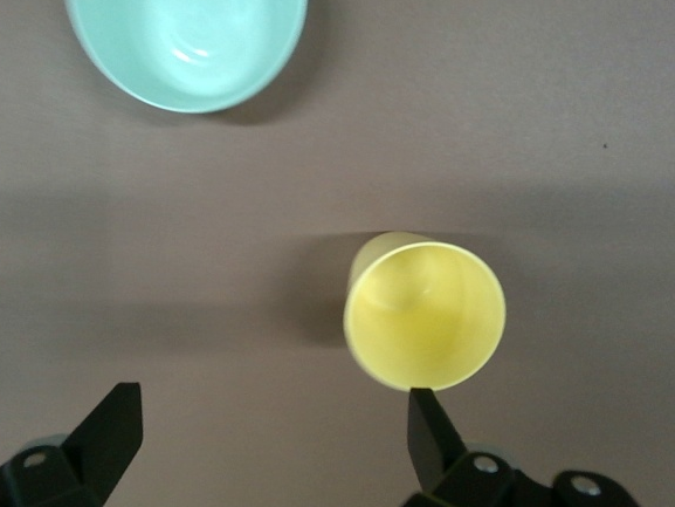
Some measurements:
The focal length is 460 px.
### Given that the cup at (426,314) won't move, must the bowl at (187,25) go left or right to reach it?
Right.

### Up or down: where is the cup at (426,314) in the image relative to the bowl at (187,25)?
Down.

